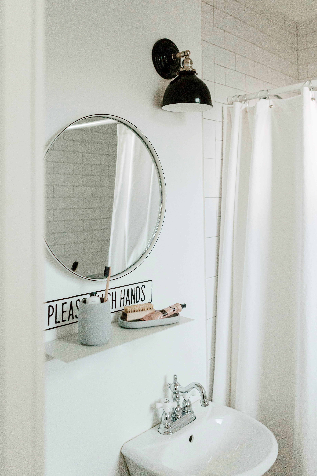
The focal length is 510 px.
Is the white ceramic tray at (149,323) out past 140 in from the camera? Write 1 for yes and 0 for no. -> 0
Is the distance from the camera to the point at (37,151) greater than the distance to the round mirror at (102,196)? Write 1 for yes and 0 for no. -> 0
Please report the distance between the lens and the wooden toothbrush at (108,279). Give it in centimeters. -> 146.2
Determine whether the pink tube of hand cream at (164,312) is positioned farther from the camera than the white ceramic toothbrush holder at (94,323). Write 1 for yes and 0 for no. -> 1
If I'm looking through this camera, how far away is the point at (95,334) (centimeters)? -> 138.7
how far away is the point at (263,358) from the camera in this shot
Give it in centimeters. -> 188.5
